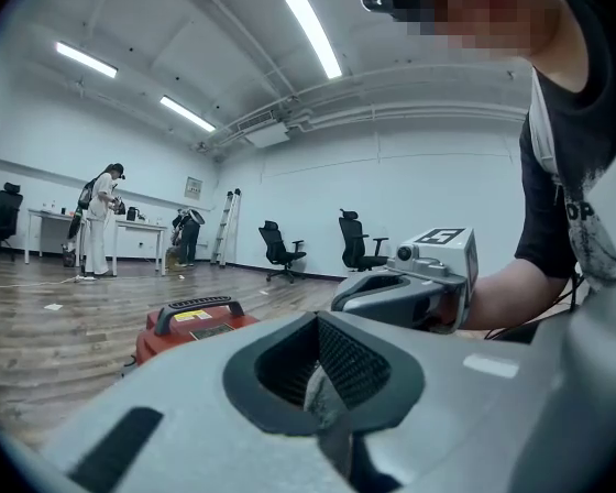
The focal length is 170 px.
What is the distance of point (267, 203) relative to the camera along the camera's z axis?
3.72 m

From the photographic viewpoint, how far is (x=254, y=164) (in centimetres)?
400.1

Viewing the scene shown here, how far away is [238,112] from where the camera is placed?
302.1 cm

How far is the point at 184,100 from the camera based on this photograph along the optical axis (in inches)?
90.14

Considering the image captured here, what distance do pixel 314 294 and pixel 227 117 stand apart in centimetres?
437.6

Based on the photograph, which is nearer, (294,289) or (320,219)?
(294,289)

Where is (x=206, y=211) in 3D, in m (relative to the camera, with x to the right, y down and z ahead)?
(-3.124, -1.022, 4.561)

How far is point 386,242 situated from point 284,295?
182.5 centimetres

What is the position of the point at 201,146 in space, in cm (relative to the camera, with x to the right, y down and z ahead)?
(-293.8, -267.6, 363.4)

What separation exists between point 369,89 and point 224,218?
4404 millimetres

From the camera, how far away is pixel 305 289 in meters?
2.32

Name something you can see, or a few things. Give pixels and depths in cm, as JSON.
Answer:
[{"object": "red vacuum", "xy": [191, 322], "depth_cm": 23.9}]

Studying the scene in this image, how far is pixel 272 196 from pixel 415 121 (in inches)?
133.88

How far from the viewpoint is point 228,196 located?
4.20 metres

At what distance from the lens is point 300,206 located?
3.33 meters

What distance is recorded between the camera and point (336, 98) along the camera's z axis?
237.8 centimetres

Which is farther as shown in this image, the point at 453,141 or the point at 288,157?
the point at 288,157

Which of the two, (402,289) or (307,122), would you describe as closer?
(402,289)
